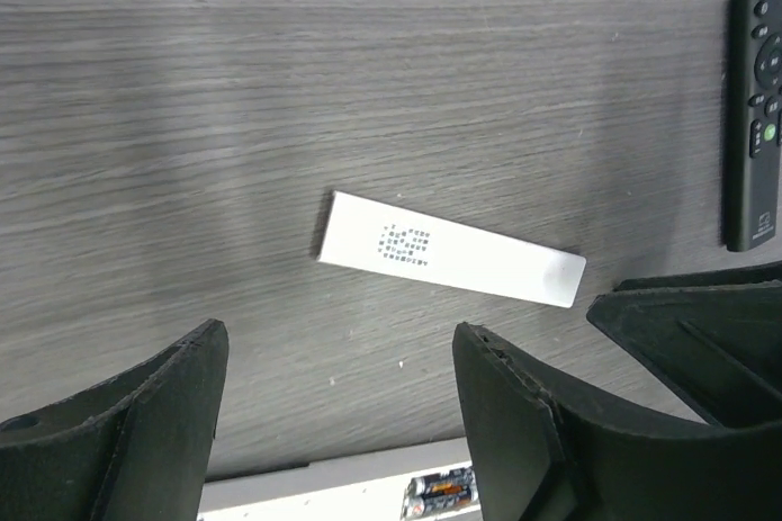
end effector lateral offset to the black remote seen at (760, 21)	Right by 0.22 m.
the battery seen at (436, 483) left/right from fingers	Right by 0.04 m.
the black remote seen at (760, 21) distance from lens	0.26 m.
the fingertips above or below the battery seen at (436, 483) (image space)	Above.
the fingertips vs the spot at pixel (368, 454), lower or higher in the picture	Higher.
